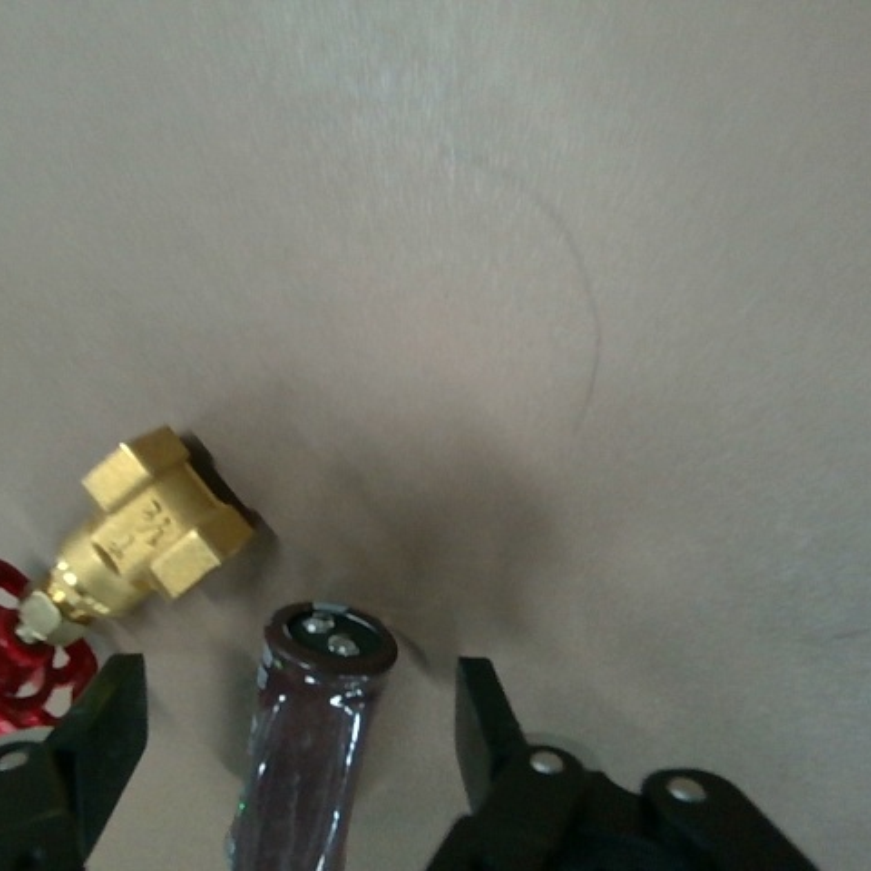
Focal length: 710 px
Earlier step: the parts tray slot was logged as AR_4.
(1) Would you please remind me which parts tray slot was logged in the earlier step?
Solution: The parts tray slot was logged as AR_4.
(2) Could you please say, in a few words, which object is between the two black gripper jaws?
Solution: The dark brown cylinder
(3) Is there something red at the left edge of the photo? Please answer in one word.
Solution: Yes
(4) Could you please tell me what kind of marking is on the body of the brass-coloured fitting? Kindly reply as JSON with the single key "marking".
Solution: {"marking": "raised characters"}
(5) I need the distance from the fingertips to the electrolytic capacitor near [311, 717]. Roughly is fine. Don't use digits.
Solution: two centimetres
